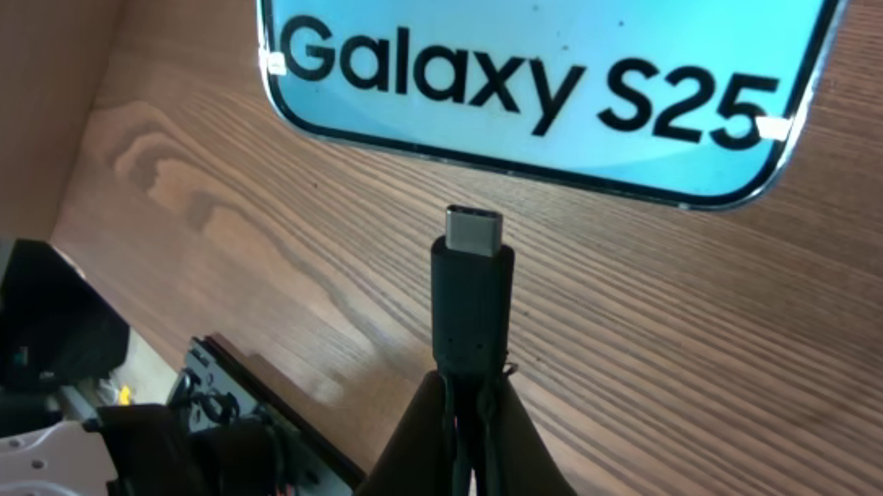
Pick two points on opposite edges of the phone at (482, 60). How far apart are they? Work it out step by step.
Real size ~ 6.8 cm
Endpoints: (260, 60), (823, 60)
Apparent size = 823 - 260 = 563 px
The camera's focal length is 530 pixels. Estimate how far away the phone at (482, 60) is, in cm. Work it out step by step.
Distance from the camera = focal length * real size / apparent size = 530 * 6.8 / 563 = 6.4 cm
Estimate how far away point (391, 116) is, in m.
0.07
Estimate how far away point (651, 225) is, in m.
0.32
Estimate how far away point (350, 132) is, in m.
0.07
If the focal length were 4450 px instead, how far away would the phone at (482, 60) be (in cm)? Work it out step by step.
Distance from the camera = focal length * real size / apparent size = 4450 * 6.8 / 563 = 53.7 cm
